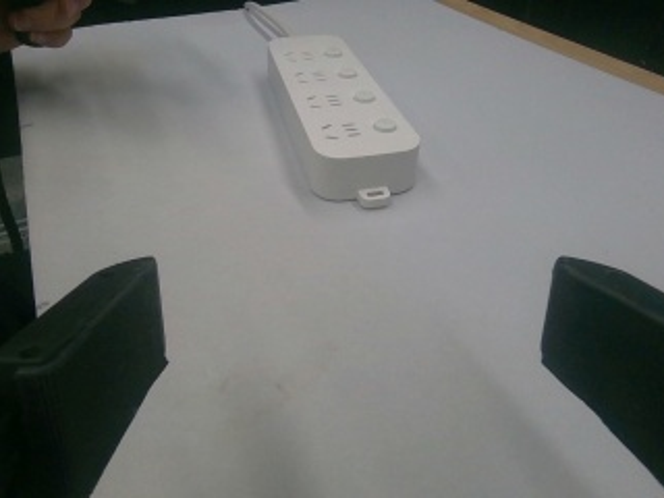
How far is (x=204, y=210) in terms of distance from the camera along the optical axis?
26.2 cm

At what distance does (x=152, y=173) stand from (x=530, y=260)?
0.232 meters

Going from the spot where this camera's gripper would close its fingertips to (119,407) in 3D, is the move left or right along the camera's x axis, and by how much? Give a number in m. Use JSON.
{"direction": "left", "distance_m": 0.039}

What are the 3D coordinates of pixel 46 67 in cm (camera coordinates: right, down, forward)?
(-26.2, -16.7, 39.6)

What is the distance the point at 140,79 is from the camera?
1.272 ft

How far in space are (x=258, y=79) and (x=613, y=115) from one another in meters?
0.301

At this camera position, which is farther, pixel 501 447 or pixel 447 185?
pixel 447 185

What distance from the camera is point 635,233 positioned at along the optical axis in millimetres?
271

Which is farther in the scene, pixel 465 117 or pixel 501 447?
pixel 465 117

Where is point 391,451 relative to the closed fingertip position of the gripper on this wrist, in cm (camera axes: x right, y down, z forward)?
(2.0, 6.8, 5.5)

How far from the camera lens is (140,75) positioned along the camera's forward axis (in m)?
0.392

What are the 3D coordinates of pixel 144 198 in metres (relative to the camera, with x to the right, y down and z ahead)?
(-0.114, -0.031, 0.267)

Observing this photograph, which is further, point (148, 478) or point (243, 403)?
point (243, 403)

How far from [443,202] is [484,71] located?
225 millimetres

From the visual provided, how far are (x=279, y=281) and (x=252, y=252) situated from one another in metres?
0.026

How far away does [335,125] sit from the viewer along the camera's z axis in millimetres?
282

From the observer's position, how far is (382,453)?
167 mm

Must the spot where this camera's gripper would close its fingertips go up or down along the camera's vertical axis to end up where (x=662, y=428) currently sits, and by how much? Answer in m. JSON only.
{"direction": "down", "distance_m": 0.022}

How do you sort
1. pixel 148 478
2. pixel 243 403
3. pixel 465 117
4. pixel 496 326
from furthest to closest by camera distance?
1. pixel 465 117
2. pixel 496 326
3. pixel 243 403
4. pixel 148 478

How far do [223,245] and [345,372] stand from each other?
0.098 metres

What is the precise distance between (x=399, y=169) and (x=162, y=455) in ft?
0.638

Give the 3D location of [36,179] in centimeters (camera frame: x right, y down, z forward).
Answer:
(-18.8, -4.4, 27.4)

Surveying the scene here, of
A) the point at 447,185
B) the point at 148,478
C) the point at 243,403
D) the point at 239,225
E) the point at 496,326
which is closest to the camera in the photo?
the point at 148,478

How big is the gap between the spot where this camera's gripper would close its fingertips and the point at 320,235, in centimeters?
14.1

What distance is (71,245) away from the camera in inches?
9.19

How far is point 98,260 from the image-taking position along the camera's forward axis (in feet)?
0.745

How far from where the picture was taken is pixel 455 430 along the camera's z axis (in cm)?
17.6
